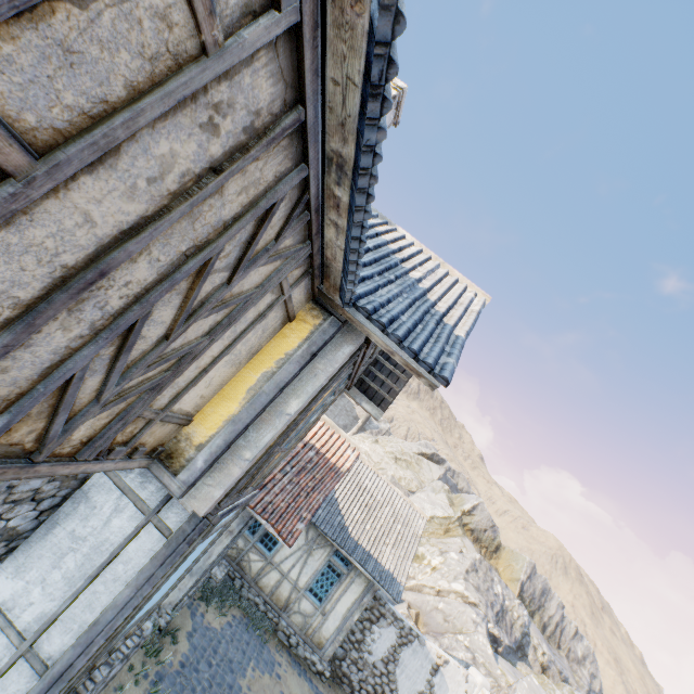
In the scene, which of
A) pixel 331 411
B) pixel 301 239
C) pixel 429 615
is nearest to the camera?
pixel 301 239

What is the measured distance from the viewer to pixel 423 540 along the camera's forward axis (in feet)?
103

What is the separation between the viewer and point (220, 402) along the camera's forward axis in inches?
170

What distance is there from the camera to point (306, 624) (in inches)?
478

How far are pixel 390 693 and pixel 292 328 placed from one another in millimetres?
15324

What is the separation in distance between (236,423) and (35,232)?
3144 mm

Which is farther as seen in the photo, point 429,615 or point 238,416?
point 429,615

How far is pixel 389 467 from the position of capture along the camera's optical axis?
43031 mm

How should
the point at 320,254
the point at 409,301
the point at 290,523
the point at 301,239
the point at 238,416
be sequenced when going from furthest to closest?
the point at 290,523
the point at 409,301
the point at 238,416
the point at 320,254
the point at 301,239

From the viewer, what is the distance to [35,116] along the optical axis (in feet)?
3.84

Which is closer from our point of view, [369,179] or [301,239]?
[369,179]

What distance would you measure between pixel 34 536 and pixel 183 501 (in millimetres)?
2024

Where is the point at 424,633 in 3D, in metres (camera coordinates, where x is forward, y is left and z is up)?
(18.95, -4.23, -15.67)

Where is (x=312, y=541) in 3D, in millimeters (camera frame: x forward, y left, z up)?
(12852, 1265, -7209)

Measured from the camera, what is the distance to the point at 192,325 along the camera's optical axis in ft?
9.30

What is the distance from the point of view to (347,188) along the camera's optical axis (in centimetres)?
251

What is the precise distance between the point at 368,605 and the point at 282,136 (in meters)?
15.2

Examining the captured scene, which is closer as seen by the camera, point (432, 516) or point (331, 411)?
point (432, 516)

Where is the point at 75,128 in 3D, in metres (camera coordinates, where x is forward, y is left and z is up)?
(1.28, 1.00, 0.81)

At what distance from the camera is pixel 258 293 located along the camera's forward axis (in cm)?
329

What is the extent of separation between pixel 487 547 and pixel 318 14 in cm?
4054

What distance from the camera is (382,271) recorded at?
18.6 ft

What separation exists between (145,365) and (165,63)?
195cm
